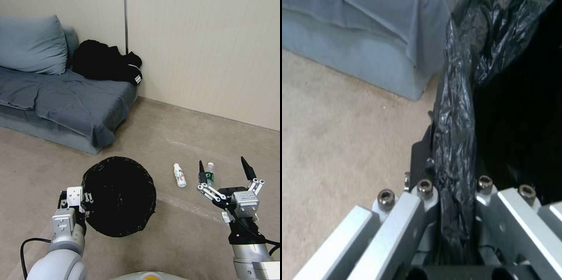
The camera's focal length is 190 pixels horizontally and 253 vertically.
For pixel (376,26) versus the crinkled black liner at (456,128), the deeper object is pixel (376,26).
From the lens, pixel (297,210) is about 0.491 metres away.
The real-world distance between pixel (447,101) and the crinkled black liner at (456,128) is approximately 0.018 metres.
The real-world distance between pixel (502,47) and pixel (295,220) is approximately 0.551 metres.
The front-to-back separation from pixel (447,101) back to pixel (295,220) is 0.349 metres.
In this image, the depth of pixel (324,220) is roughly 0.475 metres.
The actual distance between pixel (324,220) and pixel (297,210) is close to 0.084 metres.
